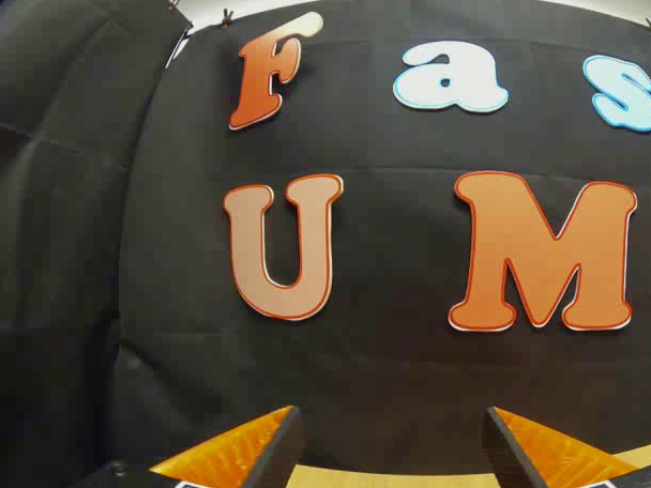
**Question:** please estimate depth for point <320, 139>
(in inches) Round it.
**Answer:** Approx. 27 inches.

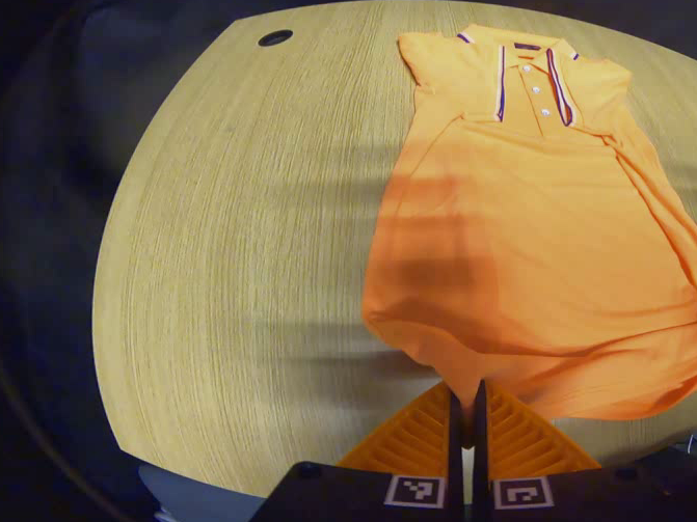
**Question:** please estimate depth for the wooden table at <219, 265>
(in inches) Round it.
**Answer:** Approx. 12 inches.

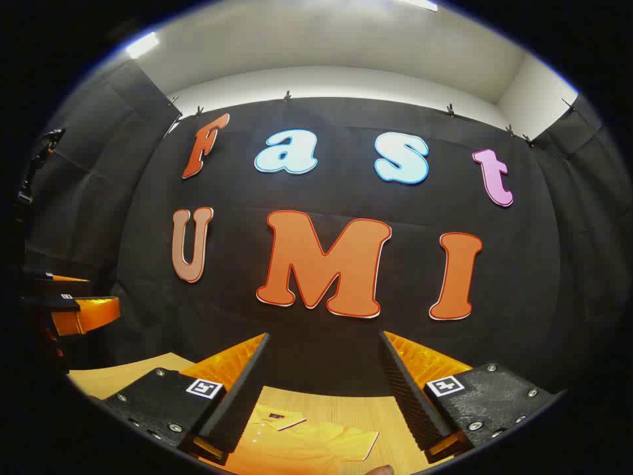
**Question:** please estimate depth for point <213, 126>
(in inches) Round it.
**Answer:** Approx. 30 inches.

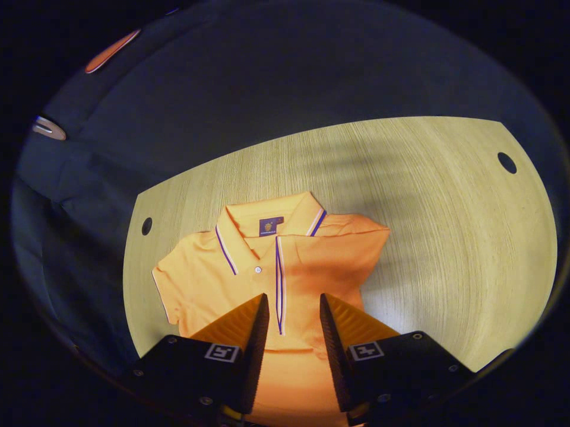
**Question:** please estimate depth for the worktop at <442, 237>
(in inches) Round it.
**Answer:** Approx. 7 inches.

